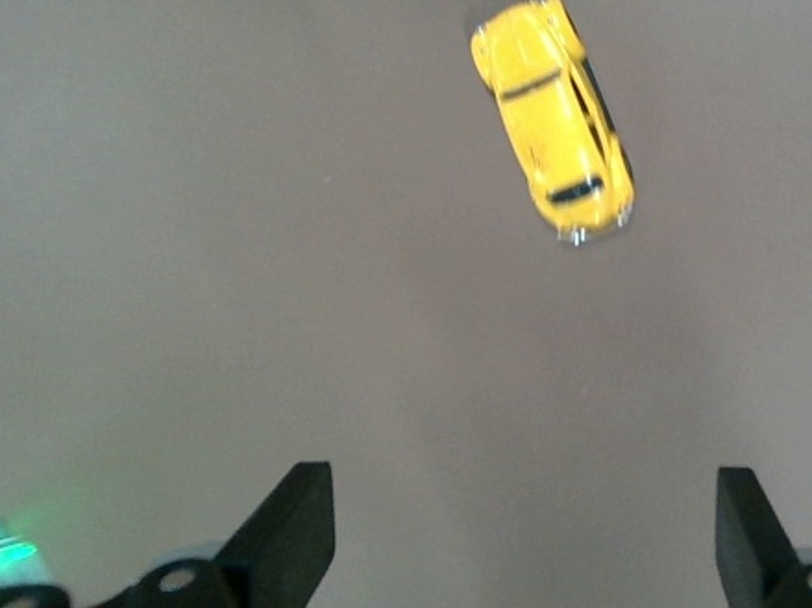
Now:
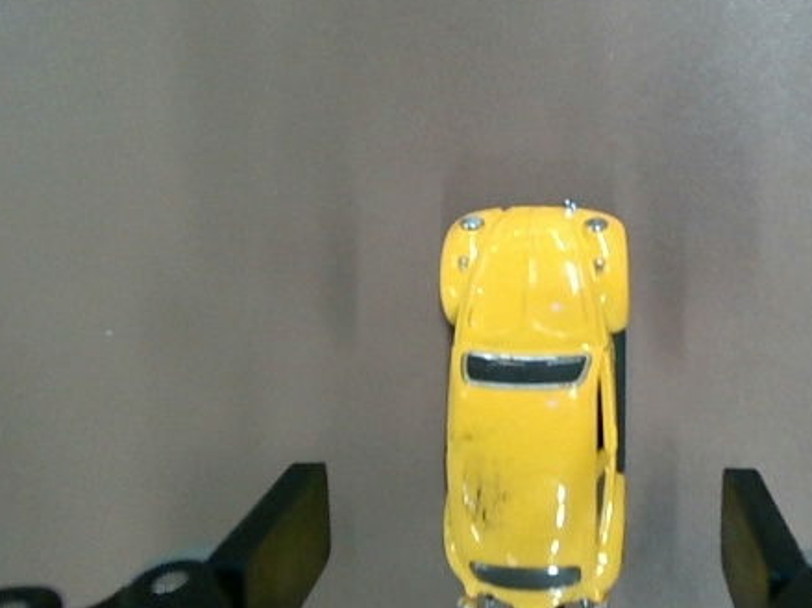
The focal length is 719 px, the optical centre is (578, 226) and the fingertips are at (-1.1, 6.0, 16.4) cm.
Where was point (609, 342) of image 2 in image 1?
[575, 64]
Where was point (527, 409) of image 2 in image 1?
[538, 101]
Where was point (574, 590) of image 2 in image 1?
[607, 199]
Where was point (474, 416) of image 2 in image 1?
[515, 116]
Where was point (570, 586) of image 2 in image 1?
[603, 194]
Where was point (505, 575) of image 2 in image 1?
[565, 194]
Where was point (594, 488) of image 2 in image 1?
[590, 133]
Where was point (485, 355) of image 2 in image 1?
[509, 89]
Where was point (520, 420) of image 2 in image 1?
[537, 108]
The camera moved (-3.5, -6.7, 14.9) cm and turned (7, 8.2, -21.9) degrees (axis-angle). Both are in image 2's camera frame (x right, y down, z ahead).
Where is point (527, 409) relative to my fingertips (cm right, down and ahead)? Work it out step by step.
In image 1: (538, 101)
Lens distortion: small
Corrected for the turn = (538, 101) rotated by (-7, -8.2, 21.9) degrees = (470, 162)
Parallax in y = 162 - 409 = -247 px
Pixels from centre = 162 - 226 = -64 px
Depth = (focal length * move down - pixels from centre * move ahead) / parallax = (719 * (-6.7) - (-64) * 14.9) / (-247) = (-4817.3 - (-953.6)) / (-247) = -3863.7 / (-247) = 15.6 cm
Right of the camera = (x - centre x) * depth / focal length = (527 - 578) * 15.6 / 719 = -1.1 cm
Down from the camera = (y - centre y) * depth / focal length = (409 - 226) * 15.6 / 719 = 4.0 cm
Offset = (right, down, depth) - fingertips = (-1.1, 4.0, 15.6) - (-1.1, 6.0, 16.4) = (0.0, -2.0, -0.8) cm
Would closing now pinch that exact spot? no
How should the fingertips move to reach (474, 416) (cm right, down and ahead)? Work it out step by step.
In image 1: (515, 116)
Lens distortion: small
Corrected for the turn = (515, 116) rotated by (-7, -8.2, 21.9) degrees = (443, 166)
Parallax in y = 166 - 416 = -250 px
Pixels from centre = 166 - 226 = -60 px
Depth = (focal length * move down - pixels from centre * move ahead) / parallax = (719 * (-6.7) - (-60) * 14.9) / (-250) = (-4817.3 - (-894)) / (-250) = -3923.3 / (-250) = 15.7 cm
Right of the camera = (x - centre x) * depth / focal length = (474 - 578) * 15.7 / 719 = -2.3 cm
Down from the camera = (y - centre y) * depth / focal length = (416 - 226) * 15.7 / 719 = 4.1 cm
Offset = (right, down, depth) - fingertips = (-2.3, 4.1, 15.7) - (-1.1, 6.0, 16.4) = (-1.2, -1.9, -0.7) cm
Would closing now pinch that exact spot? no
